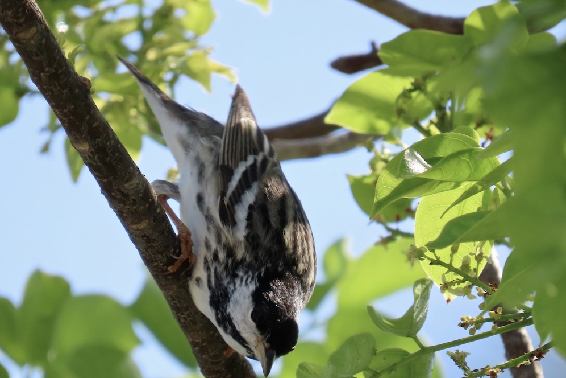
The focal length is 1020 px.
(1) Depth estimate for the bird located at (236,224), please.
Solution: 39.2 centimetres.
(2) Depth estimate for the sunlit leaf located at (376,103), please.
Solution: 31.6 centimetres.
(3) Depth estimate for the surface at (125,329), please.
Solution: 36.1 centimetres.
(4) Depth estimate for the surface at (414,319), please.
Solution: 25.6 centimetres.
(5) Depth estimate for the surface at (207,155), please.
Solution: 44.6 centimetres.
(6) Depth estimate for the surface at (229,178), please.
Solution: 42.8 centimetres.
